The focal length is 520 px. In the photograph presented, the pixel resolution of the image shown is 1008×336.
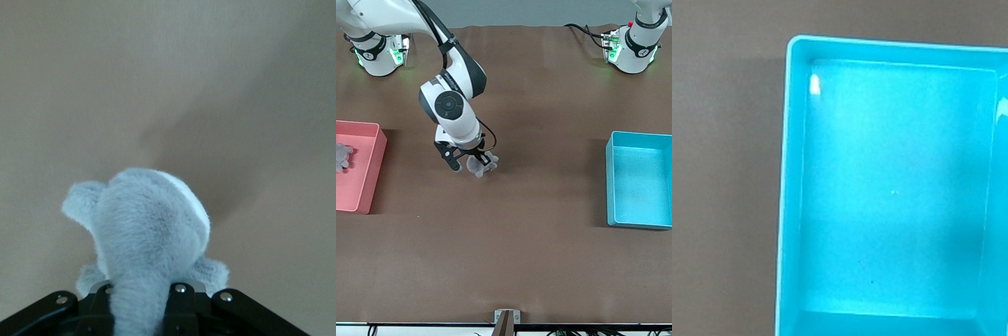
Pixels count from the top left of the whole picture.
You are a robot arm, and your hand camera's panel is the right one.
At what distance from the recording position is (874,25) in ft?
1.96

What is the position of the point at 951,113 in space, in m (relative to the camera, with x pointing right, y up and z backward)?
(0.129, 0.063, -0.604)

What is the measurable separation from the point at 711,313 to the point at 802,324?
118mm

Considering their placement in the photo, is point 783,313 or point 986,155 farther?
point 986,155

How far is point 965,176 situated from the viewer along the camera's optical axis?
2.002 feet

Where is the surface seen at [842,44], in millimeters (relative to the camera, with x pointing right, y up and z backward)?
(2, 119, -511)

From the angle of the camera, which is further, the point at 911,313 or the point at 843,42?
the point at 911,313

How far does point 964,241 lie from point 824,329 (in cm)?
19.5

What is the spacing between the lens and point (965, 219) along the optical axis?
0.61 m

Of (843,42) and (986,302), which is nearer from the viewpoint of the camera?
(843,42)

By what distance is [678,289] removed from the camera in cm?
62.8

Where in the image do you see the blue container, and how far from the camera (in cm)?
(898, 195), 61.4 cm

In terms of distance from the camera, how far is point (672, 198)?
618 mm

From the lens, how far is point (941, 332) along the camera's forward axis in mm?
589

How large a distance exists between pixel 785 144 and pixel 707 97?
0.478 feet

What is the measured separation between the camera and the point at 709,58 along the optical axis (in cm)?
60.3

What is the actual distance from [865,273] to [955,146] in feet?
0.61

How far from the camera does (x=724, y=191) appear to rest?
0.62 meters
